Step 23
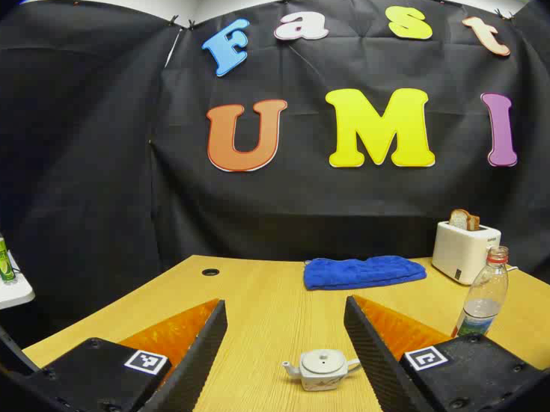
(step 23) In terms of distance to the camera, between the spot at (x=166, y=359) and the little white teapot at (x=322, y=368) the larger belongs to the little white teapot at (x=322, y=368).
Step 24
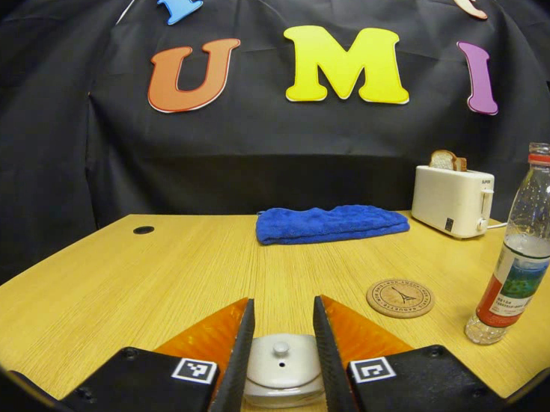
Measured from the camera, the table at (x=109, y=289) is 0.26 metres away.
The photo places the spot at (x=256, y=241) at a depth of 0.47 metres.
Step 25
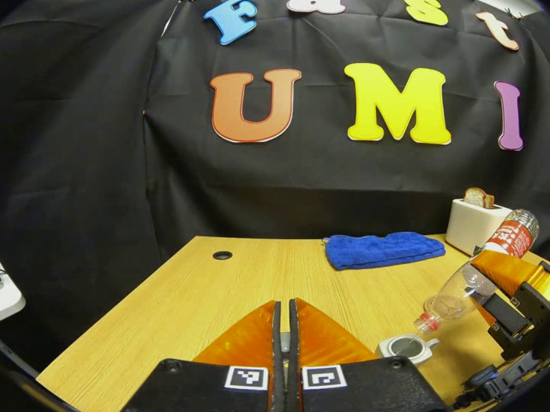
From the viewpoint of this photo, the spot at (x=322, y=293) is 0.44 metres away.
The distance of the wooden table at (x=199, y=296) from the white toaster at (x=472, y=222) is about 0.72 metres.
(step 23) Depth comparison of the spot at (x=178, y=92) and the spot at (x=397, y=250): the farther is the spot at (x=178, y=92).
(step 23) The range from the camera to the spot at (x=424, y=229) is 0.67 metres.
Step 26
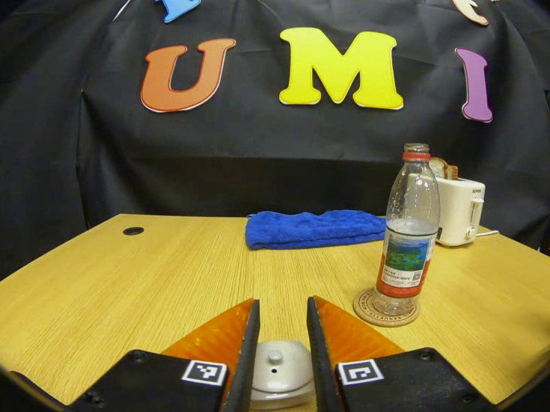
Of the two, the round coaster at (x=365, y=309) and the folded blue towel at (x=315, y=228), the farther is the folded blue towel.
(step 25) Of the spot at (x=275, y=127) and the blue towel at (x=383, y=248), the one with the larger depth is the spot at (x=275, y=127).
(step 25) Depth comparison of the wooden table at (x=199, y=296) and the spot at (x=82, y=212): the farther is the spot at (x=82, y=212).
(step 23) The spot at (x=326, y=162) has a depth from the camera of 0.75 metres.
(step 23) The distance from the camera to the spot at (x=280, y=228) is 0.80 metres.
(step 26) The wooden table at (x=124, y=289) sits 0.28 metres from the camera.
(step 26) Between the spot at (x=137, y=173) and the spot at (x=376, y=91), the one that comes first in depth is the spot at (x=376, y=91).
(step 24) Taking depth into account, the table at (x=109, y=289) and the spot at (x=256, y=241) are 0.30 metres apart.
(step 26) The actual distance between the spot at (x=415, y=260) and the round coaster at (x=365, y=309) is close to 0.10 metres.
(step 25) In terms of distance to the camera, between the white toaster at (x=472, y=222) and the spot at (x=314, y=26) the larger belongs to the spot at (x=314, y=26).
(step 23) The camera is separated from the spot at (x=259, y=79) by 0.84 metres.
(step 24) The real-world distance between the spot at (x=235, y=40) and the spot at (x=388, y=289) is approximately 0.85 metres.
